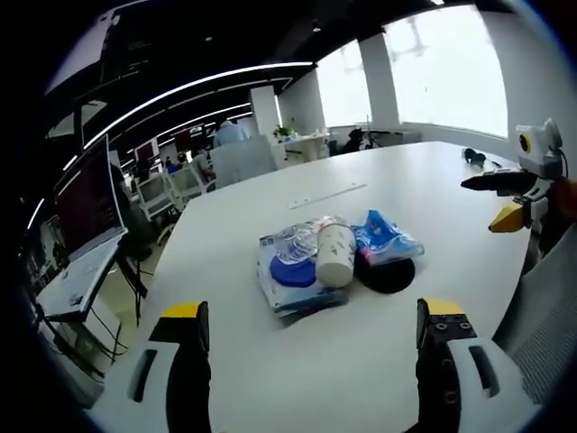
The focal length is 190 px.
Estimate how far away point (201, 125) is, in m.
2.676
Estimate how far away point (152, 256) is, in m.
1.990
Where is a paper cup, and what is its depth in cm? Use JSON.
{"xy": [337, 245], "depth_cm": 26.7}
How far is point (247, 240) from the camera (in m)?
0.456
